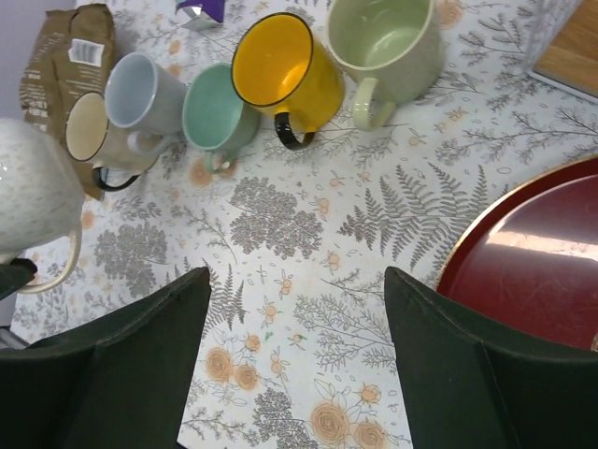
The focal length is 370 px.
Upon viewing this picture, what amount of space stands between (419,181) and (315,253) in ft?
0.417

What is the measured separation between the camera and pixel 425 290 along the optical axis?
11.5 centimetres

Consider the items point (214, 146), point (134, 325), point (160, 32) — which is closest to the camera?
point (134, 325)

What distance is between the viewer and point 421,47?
0.278 meters

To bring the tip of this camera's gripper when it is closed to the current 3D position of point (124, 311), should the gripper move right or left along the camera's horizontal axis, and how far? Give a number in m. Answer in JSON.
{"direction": "left", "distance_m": 0.046}

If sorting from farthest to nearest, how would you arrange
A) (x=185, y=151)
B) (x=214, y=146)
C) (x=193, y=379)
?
(x=185, y=151)
(x=193, y=379)
(x=214, y=146)

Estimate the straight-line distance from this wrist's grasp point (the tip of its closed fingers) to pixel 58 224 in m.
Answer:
0.217

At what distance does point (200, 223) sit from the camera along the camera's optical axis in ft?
1.529

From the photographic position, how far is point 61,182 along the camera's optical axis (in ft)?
0.862

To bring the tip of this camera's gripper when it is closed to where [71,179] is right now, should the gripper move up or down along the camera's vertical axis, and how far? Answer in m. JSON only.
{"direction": "up", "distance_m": 0.056}

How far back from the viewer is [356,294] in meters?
0.364

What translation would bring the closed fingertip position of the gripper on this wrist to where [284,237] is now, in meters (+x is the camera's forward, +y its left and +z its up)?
(0.258, 0.015, 0.010)

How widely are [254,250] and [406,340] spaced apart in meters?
0.319

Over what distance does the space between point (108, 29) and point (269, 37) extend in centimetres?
30.1

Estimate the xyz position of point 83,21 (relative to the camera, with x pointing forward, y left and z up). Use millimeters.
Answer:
(519, 309, 295)

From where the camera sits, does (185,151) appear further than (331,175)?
Yes

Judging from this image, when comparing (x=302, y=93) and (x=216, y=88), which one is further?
(x=216, y=88)

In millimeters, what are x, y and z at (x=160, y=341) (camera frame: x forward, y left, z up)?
(98, 37, -30)

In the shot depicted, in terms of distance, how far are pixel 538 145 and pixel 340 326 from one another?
240 millimetres

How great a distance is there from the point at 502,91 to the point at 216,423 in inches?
18.05

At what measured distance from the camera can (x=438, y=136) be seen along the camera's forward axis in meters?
0.340

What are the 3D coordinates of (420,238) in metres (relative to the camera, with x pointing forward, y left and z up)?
(0.341, -0.112, -0.010)

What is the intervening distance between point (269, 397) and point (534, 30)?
43.3 centimetres

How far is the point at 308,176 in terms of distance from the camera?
40.0 centimetres

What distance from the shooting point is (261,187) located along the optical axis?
42.8 cm

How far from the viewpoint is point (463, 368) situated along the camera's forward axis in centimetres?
7.7

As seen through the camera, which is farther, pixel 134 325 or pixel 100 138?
pixel 100 138
